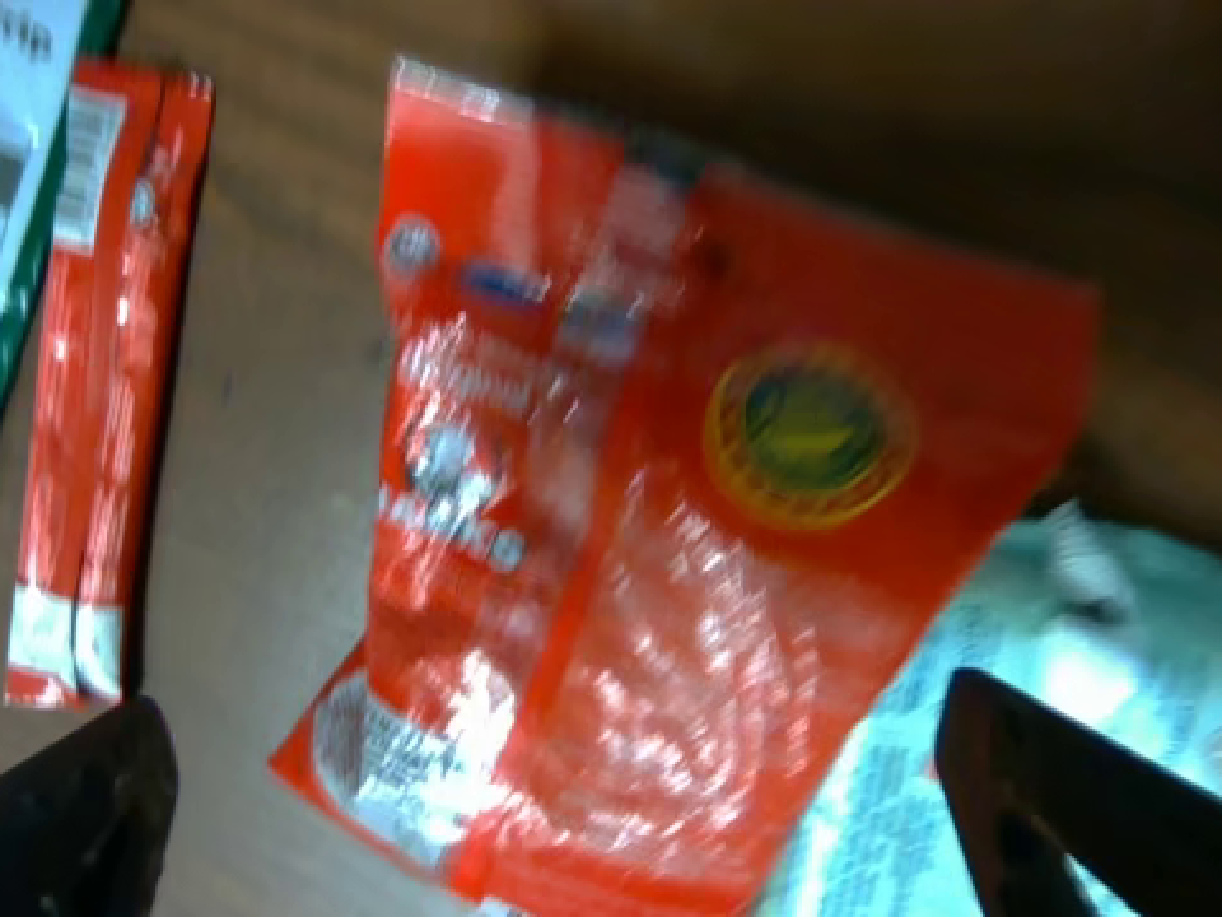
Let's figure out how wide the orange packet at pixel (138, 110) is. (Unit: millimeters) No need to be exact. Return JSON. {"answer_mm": 29}
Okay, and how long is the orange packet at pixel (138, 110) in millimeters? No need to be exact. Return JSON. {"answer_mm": 155}
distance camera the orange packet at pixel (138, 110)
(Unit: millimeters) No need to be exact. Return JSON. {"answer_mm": 179}
